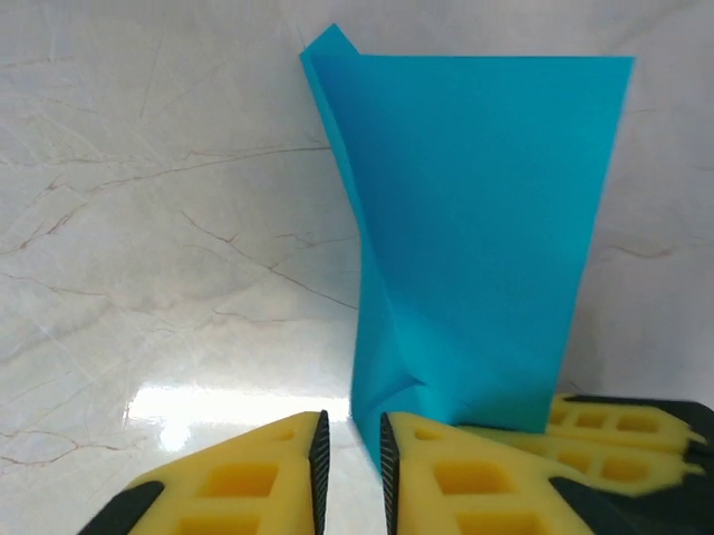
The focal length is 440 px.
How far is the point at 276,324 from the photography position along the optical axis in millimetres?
138

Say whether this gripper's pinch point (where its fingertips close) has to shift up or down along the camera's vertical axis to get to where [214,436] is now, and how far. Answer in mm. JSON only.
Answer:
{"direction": "down", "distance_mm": 20}

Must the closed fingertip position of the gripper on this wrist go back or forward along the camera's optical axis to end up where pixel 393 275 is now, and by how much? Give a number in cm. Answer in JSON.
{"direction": "forward", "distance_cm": 4.0}

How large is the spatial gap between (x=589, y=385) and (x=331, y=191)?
0.392 ft

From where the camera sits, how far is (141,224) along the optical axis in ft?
0.41

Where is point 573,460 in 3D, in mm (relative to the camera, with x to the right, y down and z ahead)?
(58, 50, 113)

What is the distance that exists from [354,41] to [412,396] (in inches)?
4.25

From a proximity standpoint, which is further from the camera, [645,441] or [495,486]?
[645,441]

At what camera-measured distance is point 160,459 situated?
5.56 inches

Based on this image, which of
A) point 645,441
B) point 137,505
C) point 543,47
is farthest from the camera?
point 543,47

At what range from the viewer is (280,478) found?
0.210 feet

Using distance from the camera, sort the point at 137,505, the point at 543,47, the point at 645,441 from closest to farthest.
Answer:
1. the point at 137,505
2. the point at 645,441
3. the point at 543,47

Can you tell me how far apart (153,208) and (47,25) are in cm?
5.3

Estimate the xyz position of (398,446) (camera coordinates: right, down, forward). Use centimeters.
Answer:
(0.8, 2.9, 7.3)

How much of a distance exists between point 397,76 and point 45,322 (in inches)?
4.76

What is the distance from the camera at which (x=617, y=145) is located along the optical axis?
5.65 inches

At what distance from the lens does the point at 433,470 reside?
67 mm

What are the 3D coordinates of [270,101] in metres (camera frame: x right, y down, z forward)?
(-0.023, -0.048, 0.125)

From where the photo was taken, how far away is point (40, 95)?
0.378ft

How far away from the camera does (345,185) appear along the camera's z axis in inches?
5.21

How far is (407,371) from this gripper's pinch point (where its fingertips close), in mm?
48

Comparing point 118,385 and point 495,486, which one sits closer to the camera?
point 495,486

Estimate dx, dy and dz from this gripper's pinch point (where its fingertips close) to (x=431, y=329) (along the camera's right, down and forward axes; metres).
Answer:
(0.023, -0.017, 0.039)

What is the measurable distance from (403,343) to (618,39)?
4.62 inches

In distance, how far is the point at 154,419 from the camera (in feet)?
0.45

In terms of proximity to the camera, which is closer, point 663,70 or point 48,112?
point 48,112

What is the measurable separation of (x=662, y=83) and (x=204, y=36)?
144mm
